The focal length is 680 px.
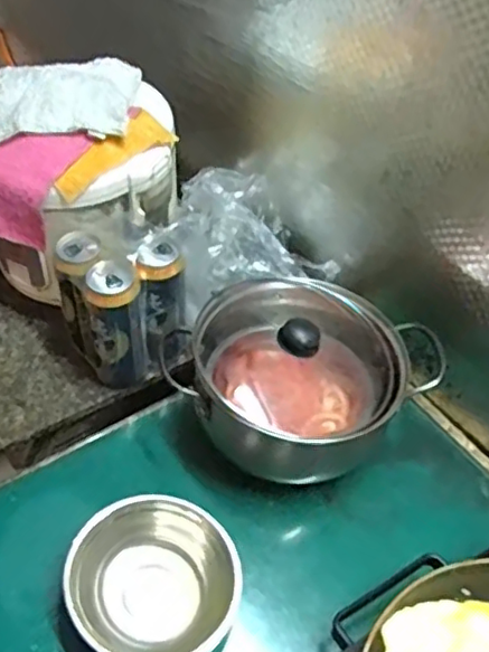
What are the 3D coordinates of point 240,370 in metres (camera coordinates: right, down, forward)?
(-0.009, 0.054, 0.810)

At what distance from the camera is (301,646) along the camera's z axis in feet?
2.134

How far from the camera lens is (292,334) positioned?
28.01 inches

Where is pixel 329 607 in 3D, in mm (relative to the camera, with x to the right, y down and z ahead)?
(83, 285, 687)

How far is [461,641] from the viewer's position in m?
0.587

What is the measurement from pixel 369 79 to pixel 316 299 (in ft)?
0.782

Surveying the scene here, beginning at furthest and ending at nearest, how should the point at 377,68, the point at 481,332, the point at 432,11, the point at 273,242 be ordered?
the point at 273,242, the point at 481,332, the point at 377,68, the point at 432,11

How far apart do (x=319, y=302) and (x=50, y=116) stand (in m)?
0.382

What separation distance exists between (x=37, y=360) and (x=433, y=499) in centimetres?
52.0

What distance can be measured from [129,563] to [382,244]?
1.567 feet

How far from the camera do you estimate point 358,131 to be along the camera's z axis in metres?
0.812

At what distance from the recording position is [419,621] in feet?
1.944

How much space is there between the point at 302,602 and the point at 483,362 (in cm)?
34.7

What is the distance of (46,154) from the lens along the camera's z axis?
77.8cm

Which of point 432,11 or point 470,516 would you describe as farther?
point 470,516

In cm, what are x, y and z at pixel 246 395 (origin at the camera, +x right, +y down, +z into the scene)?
(-0.1, 8.3, 80.6)

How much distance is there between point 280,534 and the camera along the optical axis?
73.7 cm

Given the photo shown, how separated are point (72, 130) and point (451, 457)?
58.3cm

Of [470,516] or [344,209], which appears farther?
[344,209]

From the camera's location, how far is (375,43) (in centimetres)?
72.8

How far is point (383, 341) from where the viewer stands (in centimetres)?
74.8

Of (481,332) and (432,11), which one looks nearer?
(432,11)

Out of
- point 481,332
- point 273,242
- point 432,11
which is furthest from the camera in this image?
point 273,242
